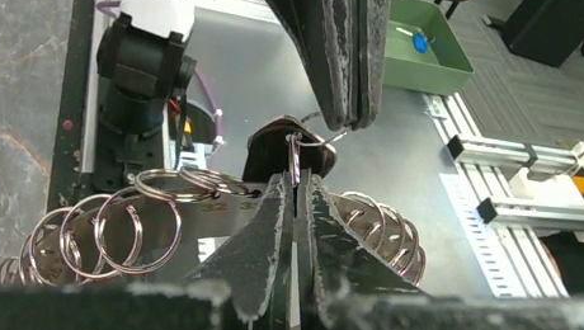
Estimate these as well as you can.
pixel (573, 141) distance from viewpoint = 101.9 inches
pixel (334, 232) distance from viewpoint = 4.1 inches
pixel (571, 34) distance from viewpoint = 117.5 inches
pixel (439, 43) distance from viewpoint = 37.1 inches
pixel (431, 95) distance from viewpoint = 34.9 inches
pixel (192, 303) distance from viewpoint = 1.3 inches
